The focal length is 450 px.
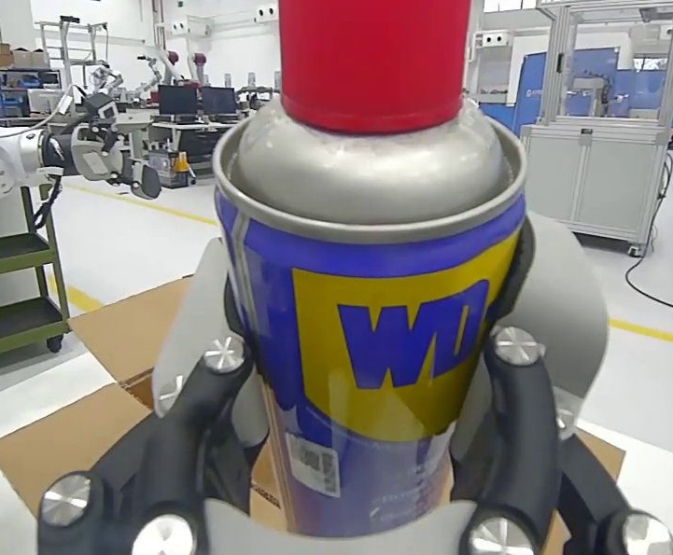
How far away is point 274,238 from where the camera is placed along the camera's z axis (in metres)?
0.076

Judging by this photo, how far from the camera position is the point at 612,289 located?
2.542 metres

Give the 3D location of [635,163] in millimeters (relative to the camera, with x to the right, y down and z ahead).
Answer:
(2025, -762, 2888)

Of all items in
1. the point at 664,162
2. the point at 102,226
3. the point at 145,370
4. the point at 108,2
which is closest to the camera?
the point at 145,370

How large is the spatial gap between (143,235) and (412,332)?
3581 millimetres

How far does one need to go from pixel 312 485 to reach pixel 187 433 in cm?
4.4

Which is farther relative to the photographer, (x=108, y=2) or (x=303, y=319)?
(x=108, y=2)

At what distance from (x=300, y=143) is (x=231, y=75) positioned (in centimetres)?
626.0

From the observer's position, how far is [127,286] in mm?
2494

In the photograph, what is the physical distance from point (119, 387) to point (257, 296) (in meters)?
0.431

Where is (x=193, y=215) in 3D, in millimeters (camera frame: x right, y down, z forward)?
(-1268, -524, 3891)

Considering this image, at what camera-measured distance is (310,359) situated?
87mm

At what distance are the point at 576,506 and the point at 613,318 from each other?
8.425 feet

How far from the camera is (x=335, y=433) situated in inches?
3.78

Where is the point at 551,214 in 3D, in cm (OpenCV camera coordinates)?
(161.4, -46.6, 331.9)

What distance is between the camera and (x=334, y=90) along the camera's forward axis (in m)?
0.070

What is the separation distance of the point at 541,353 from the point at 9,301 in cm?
235.0

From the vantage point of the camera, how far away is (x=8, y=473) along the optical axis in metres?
0.351

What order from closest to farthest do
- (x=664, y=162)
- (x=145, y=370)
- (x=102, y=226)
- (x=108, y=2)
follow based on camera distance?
(x=145, y=370), (x=664, y=162), (x=102, y=226), (x=108, y=2)

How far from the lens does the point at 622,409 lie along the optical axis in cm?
161.0

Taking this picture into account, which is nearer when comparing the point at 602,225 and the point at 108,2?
the point at 602,225

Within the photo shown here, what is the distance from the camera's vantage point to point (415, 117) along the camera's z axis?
0.073 meters

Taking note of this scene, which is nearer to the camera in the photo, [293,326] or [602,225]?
[293,326]
